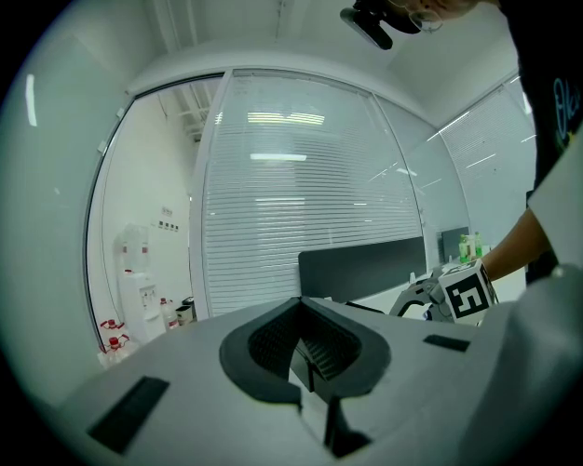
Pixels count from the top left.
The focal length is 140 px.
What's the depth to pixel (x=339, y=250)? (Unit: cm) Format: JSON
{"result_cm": 56.2}

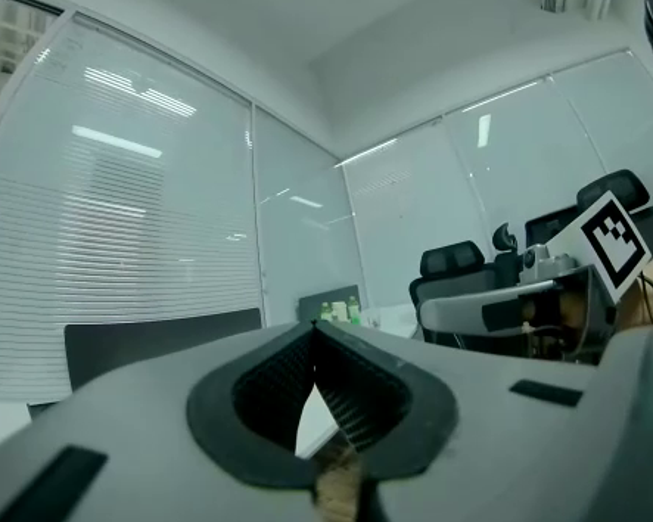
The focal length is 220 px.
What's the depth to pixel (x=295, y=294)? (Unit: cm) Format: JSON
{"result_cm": 137.0}

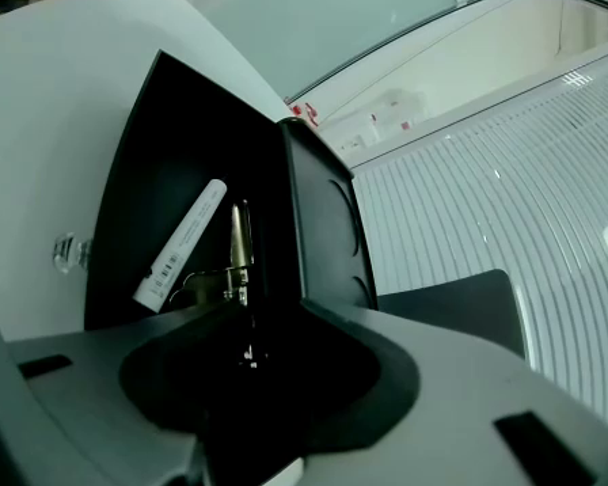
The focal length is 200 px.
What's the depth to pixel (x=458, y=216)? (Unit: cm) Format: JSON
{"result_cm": 36.6}

